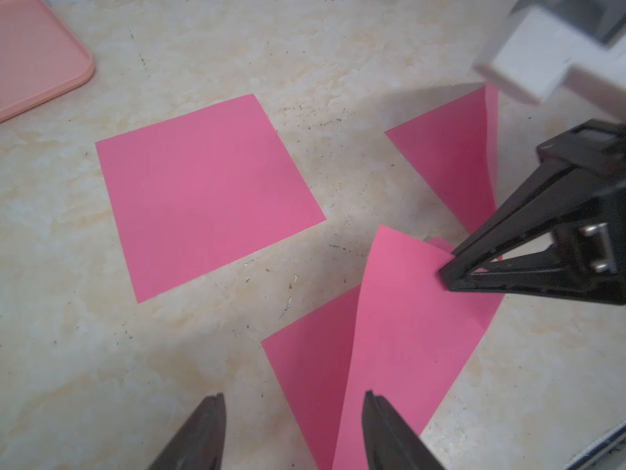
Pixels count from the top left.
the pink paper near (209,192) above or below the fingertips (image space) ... above
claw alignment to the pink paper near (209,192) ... left 7.3 centimeters; up 1.3 centimeters
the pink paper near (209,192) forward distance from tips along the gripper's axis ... 19.9 centimeters
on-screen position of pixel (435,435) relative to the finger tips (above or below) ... below
